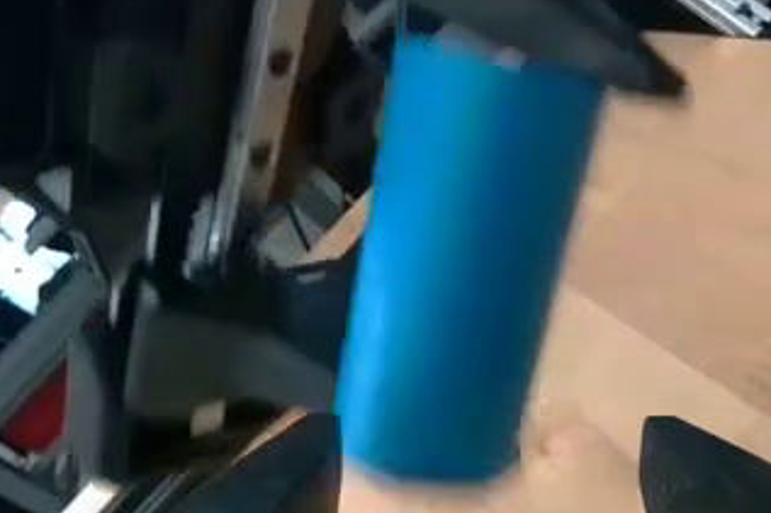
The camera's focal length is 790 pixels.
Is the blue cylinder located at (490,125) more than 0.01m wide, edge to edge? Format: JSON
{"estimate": true}
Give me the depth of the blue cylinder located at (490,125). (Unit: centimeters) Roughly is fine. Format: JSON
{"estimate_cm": 10}
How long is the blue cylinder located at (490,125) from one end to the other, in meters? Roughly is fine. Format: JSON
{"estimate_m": 0.06}
